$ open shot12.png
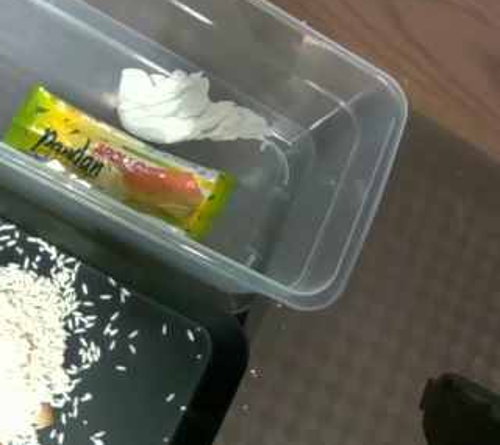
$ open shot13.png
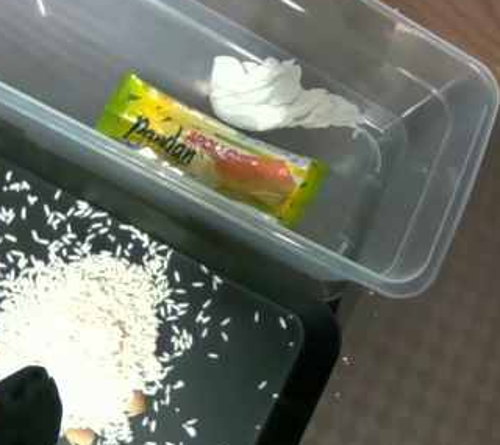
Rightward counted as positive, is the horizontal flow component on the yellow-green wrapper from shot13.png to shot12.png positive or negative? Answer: negative
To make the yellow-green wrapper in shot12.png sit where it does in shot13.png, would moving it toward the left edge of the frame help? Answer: no
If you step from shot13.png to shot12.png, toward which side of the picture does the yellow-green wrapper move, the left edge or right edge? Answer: left edge
